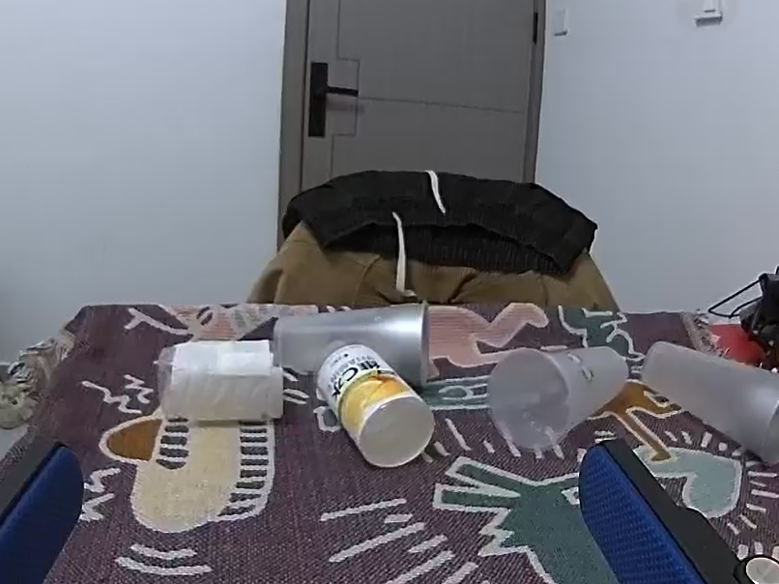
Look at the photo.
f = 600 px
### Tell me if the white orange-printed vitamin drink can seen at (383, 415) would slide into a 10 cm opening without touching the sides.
Yes

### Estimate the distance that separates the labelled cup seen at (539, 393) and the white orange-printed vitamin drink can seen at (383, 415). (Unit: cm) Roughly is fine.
Approx. 14 cm

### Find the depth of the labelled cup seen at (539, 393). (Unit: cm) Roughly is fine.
Approx. 46 cm

